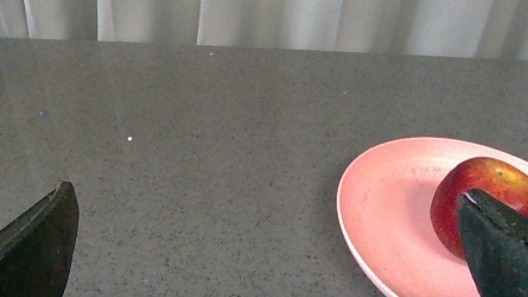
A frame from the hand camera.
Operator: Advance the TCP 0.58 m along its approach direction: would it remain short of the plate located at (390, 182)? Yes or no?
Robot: No
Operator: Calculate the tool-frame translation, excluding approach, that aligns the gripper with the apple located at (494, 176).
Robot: 0.202 m to the right, 0.159 m down
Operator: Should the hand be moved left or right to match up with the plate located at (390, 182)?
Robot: Right
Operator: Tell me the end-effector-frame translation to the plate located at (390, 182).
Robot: 0.159 m to the right, 0.228 m down, 0.283 m forward
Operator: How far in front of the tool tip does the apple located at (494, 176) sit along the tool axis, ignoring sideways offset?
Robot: Approx. 0.206 m
